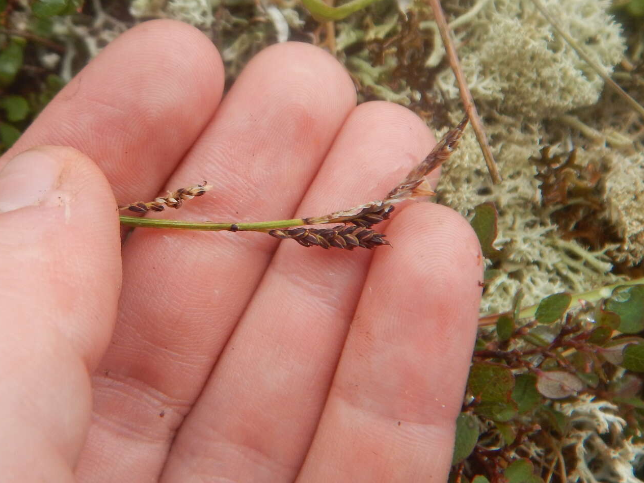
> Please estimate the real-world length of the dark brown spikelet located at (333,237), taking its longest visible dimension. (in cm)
Approx. 2.1 cm
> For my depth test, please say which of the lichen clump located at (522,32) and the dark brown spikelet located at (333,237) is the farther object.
The lichen clump
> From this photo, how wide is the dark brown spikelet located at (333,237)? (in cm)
Approx. 0.4 cm
